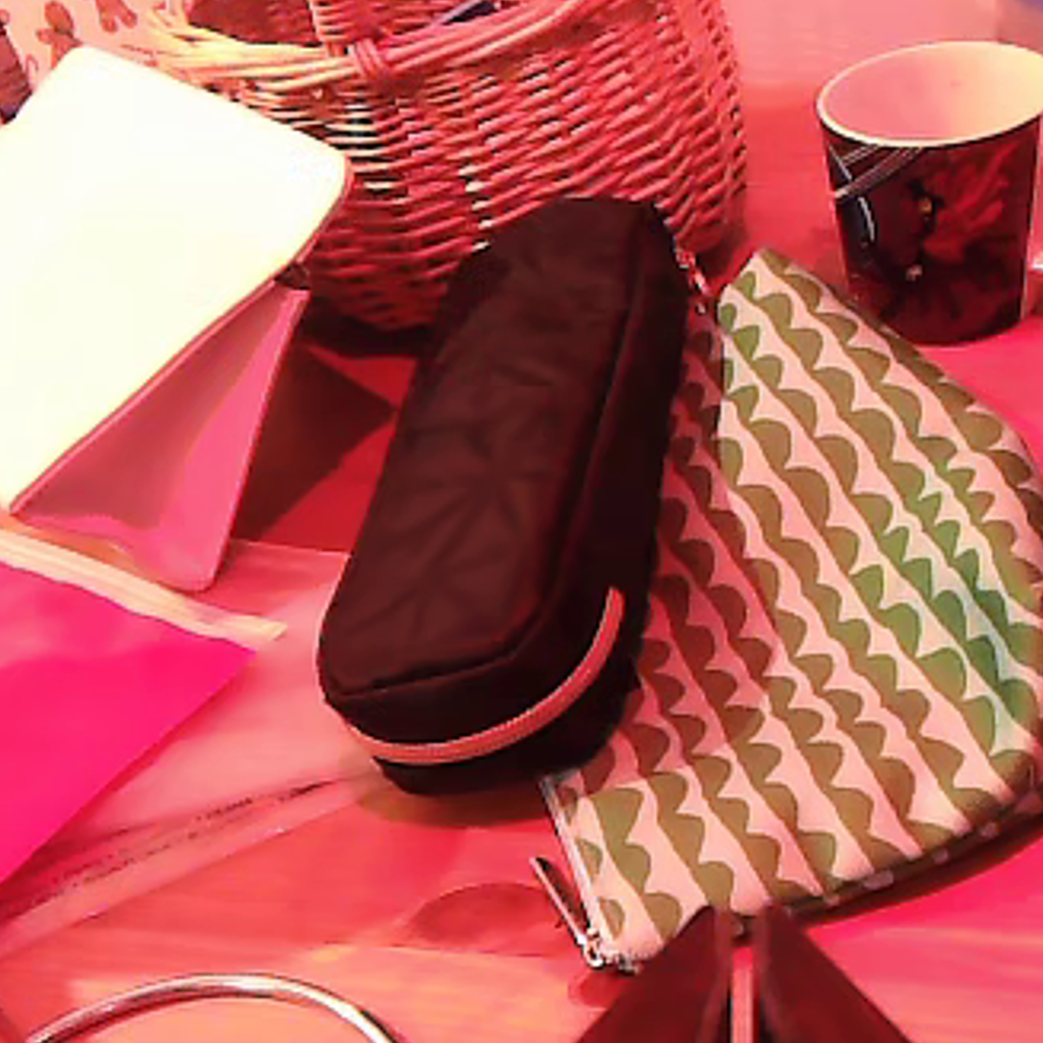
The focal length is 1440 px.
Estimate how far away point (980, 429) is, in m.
0.40
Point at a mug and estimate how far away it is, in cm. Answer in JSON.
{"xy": [939, 154], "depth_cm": 46.7}
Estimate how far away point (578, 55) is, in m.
0.49
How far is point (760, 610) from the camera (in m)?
0.40
